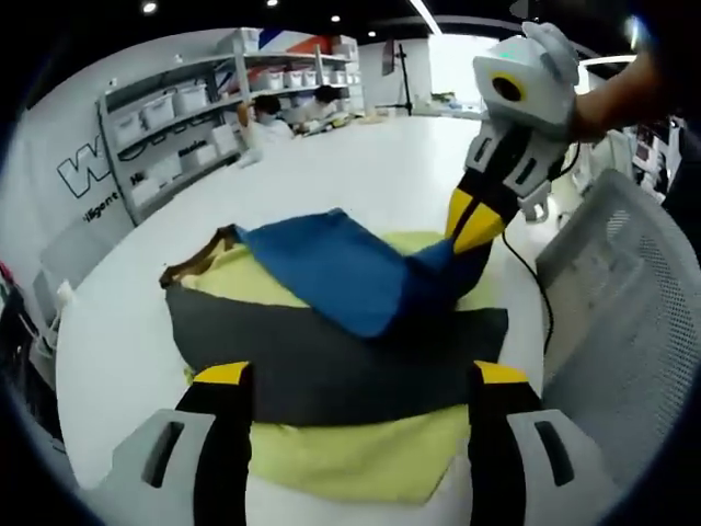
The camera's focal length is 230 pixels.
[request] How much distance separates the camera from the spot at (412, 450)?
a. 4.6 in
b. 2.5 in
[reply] a. 4.6 in
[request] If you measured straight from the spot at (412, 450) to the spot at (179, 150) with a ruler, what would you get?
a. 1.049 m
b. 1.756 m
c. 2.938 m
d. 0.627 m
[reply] c. 2.938 m
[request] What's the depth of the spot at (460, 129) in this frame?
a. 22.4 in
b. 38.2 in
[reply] b. 38.2 in
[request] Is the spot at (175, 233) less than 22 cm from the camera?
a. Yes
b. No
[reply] b. No
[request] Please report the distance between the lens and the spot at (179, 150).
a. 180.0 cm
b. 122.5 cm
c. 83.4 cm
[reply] a. 180.0 cm
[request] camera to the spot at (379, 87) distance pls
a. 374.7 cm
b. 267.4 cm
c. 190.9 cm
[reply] a. 374.7 cm
